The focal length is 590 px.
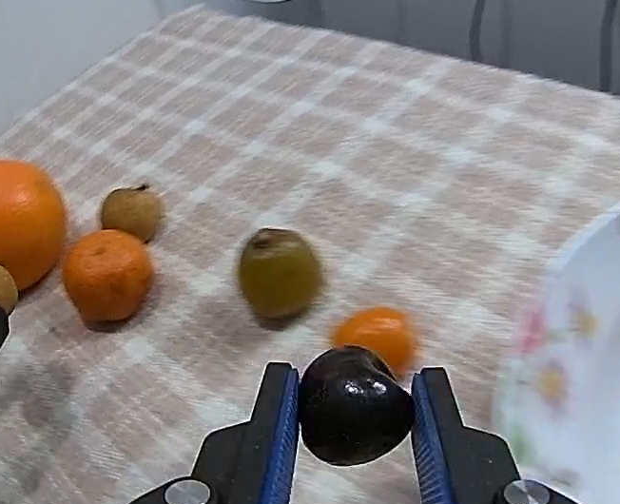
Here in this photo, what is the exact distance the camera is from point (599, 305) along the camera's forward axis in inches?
6.35

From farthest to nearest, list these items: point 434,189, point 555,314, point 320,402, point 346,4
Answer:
point 346,4 → point 434,189 → point 555,314 → point 320,402

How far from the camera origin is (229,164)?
0.952ft

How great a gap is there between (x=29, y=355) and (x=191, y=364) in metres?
0.08

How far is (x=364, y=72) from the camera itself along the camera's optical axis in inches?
12.66

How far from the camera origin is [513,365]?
0.478ft

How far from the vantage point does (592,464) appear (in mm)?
137

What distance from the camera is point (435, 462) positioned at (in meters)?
0.09

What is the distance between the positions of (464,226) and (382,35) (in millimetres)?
407

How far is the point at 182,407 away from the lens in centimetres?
19.8

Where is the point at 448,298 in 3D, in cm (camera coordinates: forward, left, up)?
(20.7, -5.0, -1.7)

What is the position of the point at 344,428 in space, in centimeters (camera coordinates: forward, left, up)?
(11.1, -0.6, -3.4)

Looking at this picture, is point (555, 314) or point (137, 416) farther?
point (137, 416)

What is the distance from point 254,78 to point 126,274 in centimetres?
17.4

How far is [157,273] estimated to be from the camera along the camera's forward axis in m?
0.25

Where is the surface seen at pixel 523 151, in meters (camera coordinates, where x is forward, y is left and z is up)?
(0.251, -0.097, 0.046)

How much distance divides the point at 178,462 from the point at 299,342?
0.06 meters

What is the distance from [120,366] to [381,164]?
145 millimetres

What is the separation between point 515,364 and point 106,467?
0.453ft

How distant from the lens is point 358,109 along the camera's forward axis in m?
0.30

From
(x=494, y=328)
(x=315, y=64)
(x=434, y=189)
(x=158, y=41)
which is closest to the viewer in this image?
(x=494, y=328)

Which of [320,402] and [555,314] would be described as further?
[555,314]
